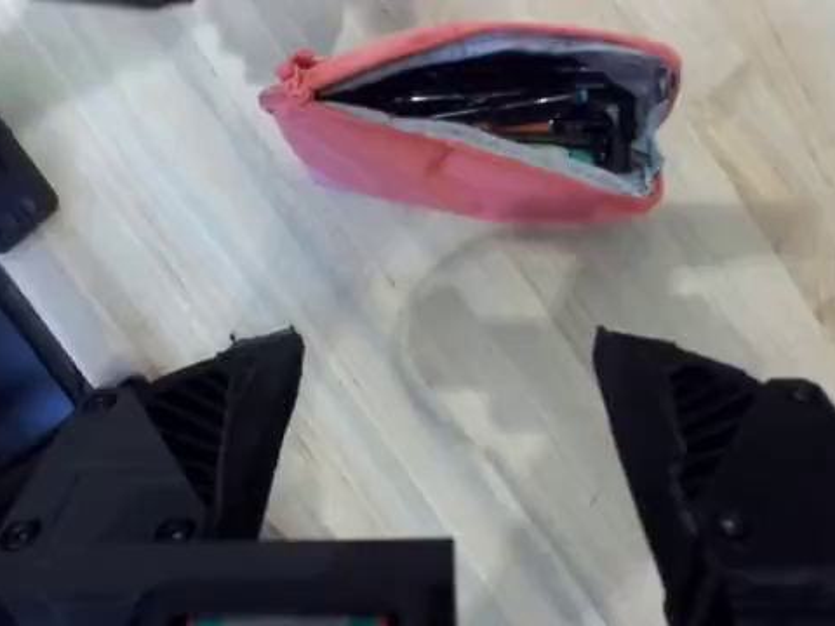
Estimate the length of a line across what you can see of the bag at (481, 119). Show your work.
Real span ≈ 21.7 cm
Edge pixels: (262, 107), (657, 130)
Apparent span = sqrt((657 - 262)^2 + (130 - 107)^2) = 396 px
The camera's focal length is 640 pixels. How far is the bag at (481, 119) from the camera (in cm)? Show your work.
Distance = focal length * real span / apparent span = 640 * 21.7 / 396 = 35.1 cm
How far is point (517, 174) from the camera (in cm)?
32.7
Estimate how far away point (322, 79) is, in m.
0.32
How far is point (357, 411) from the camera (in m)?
0.45
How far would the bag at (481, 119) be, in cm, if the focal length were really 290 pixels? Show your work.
Distance = focal length * real span / apparent span = 290 * 21.7 / 396 = 15.9 cm
